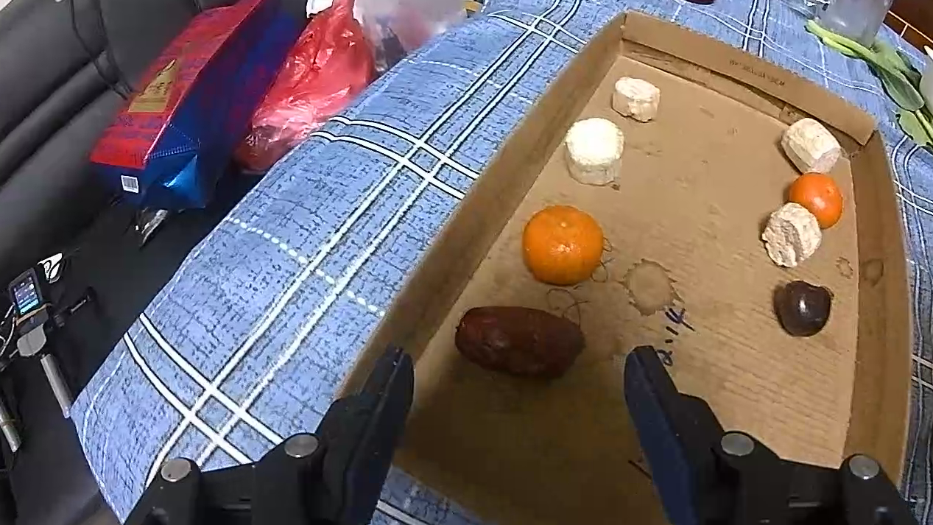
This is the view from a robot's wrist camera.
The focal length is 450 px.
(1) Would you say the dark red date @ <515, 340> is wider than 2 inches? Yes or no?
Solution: no
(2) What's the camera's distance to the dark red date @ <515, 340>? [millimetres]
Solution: around 155 millimetres
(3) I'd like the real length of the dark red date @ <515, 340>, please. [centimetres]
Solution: around 4.6 centimetres
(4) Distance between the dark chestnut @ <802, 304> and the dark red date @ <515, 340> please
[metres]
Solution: around 0.130 metres
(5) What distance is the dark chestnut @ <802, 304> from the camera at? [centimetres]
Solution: around 17.4 centimetres
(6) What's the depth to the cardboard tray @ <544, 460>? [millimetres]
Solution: around 151 millimetres
